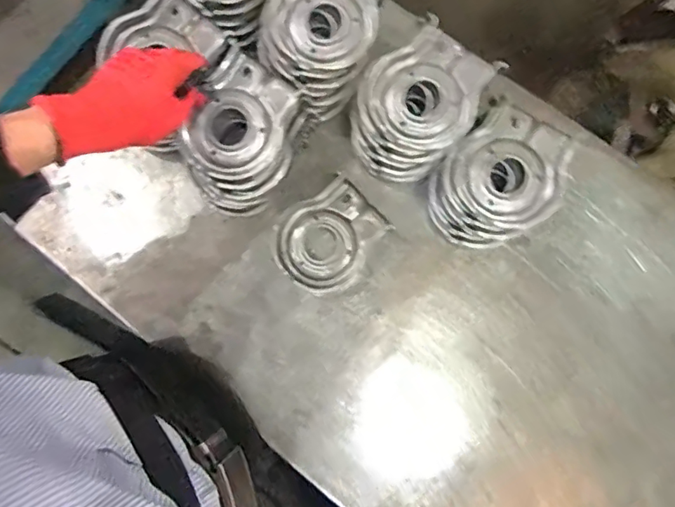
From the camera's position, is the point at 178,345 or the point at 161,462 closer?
the point at 161,462

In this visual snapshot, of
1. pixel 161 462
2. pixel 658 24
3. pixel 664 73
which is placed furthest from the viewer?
pixel 658 24

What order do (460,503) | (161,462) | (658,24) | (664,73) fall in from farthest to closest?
(658,24) > (664,73) > (460,503) > (161,462)

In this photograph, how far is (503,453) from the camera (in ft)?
1.816

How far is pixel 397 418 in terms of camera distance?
56.0cm

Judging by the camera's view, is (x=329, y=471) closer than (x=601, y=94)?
Yes

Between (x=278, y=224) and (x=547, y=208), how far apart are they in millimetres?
284

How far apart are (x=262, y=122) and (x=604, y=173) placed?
0.396m

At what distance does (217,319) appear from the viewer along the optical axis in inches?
22.30

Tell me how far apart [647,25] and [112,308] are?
4.972 feet

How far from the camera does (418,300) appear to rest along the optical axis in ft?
1.865

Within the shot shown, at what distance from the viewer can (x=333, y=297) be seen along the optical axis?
0.565m

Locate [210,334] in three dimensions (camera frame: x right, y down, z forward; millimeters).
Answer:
(-139, 87, 564)

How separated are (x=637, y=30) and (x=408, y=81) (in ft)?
4.058

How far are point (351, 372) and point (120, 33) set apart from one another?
427mm

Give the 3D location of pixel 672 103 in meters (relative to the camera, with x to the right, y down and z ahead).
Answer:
(0.754, -0.338, 1.124)

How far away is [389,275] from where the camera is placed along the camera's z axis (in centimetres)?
56.8

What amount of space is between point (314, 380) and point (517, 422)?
0.723 ft

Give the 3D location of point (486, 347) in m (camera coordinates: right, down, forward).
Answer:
(0.162, 0.100, 0.563)

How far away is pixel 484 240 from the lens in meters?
0.545

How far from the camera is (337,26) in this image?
0.494 metres

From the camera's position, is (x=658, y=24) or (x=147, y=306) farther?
(x=658, y=24)

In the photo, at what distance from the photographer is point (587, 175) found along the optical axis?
585 millimetres
